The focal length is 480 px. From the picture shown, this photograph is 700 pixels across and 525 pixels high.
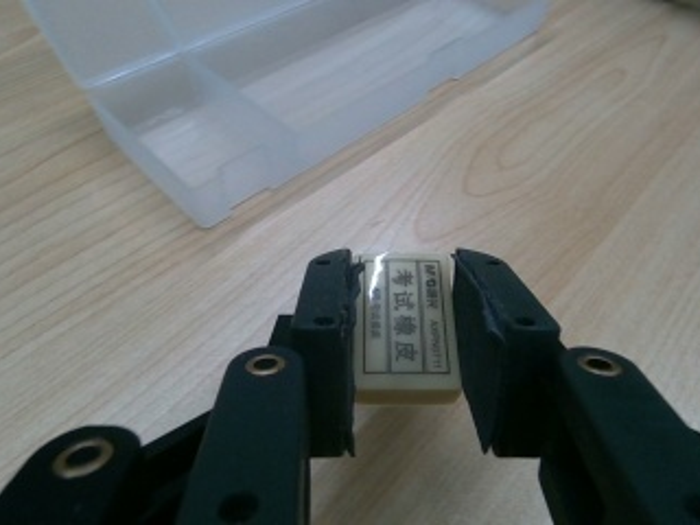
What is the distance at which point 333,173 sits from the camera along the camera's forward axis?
0.183 meters

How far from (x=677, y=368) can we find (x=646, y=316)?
0.018 m

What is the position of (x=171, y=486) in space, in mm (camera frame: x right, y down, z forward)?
(-24, 30, 64)

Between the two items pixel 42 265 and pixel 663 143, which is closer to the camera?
pixel 42 265

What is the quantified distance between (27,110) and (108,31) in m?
0.055

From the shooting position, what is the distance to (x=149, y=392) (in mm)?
130

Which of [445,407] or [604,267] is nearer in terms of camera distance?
[445,407]

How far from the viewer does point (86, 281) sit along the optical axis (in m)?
0.151

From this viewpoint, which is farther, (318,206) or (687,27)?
(687,27)

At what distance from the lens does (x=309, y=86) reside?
21.6 centimetres

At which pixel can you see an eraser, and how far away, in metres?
(403,329), 0.098 metres

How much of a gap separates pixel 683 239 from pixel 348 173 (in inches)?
4.87

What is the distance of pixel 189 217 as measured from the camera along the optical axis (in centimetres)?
16.8

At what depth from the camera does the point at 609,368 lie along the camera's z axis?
2.75 inches

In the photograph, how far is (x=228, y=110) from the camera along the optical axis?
0.193 metres

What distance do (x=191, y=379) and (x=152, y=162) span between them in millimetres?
76

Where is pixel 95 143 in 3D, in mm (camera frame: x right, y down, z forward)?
(-102, -48, 191)

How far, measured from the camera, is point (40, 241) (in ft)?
0.525
